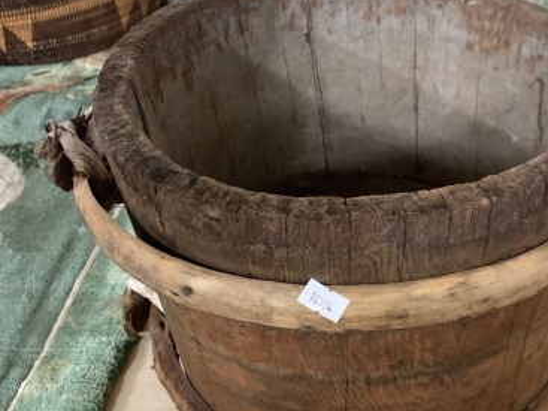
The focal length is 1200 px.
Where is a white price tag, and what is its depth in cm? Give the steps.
Position in the image: (323, 301)
Edge pixels: (302, 290), (342, 311)
Span in pixels = √((342 - 302)² + (311 - 290)²) = 45 px
True span ≈ 2.1 cm
Distance = focal length × true span / span in pixels = 1200 × 2.1 / 45 = 56.0 cm
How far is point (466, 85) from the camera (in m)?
0.765
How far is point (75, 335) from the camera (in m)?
0.842
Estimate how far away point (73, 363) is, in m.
0.812
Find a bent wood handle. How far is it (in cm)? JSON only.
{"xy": [365, 298], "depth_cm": 56.3}
